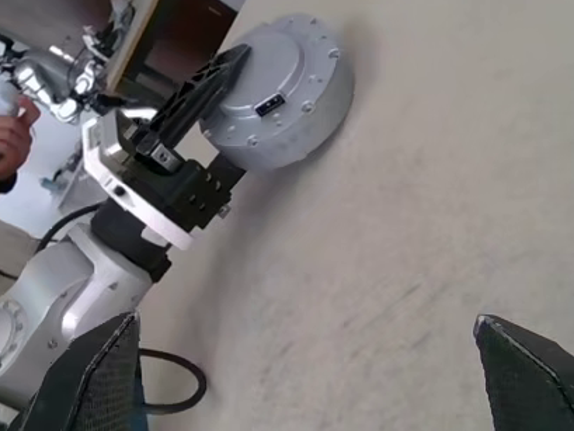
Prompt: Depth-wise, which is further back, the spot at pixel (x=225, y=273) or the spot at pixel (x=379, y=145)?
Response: the spot at pixel (x=225, y=273)

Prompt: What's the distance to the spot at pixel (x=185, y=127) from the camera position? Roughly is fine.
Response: 29 cm

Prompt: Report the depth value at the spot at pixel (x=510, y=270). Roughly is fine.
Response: 19 cm

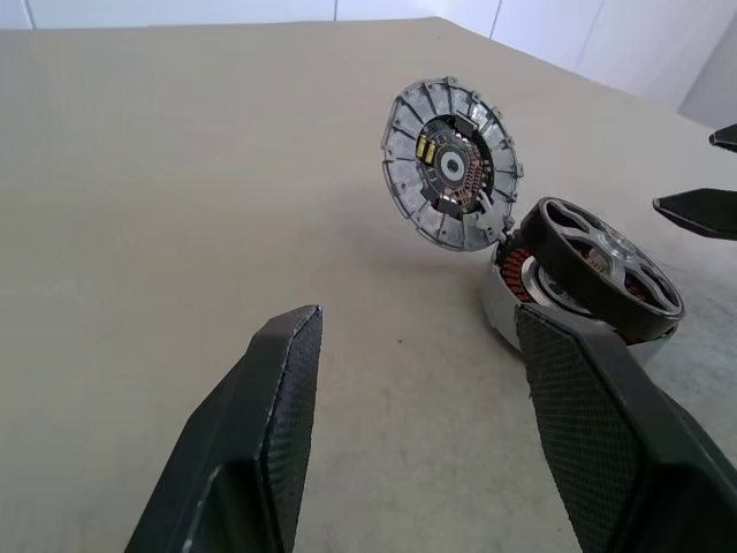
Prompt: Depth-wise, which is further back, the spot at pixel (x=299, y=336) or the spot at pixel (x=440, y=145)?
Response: the spot at pixel (x=440, y=145)

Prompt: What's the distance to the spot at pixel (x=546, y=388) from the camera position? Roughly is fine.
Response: 9 cm

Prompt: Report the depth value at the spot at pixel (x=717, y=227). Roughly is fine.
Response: 22 cm

